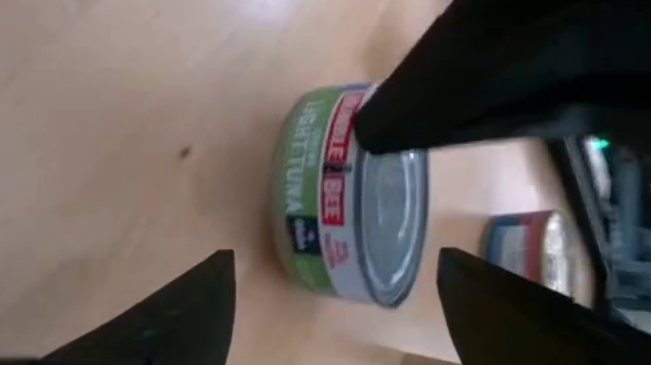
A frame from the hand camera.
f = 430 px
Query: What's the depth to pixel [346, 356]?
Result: 197 millimetres
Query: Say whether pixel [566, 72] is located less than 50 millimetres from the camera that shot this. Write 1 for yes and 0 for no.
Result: 0
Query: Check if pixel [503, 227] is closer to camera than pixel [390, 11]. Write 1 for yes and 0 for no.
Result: 0
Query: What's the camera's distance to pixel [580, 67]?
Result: 103 millimetres
